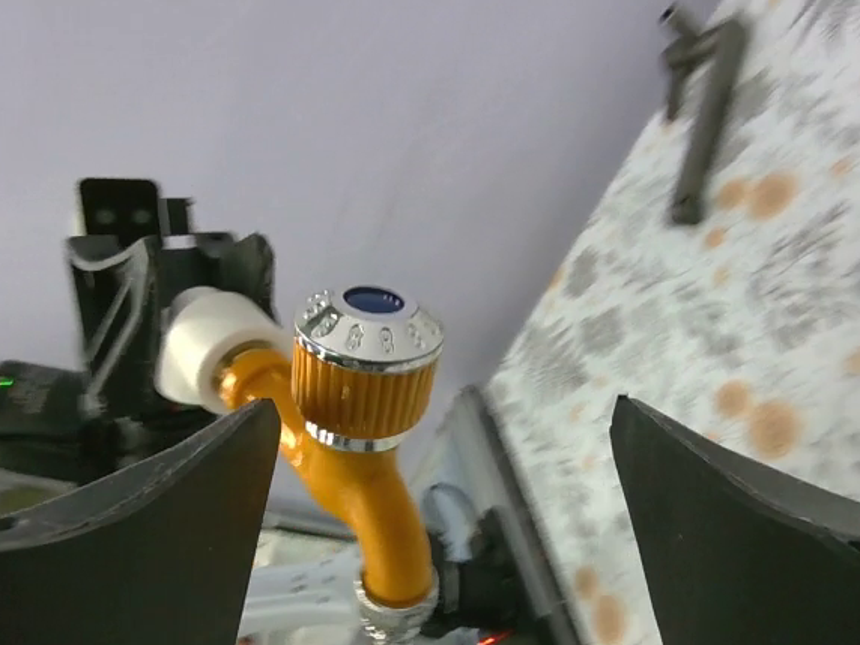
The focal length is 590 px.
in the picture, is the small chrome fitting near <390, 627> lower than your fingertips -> yes
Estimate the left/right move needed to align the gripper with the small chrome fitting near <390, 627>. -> 1.5 cm left
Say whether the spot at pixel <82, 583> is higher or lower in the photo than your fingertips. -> lower
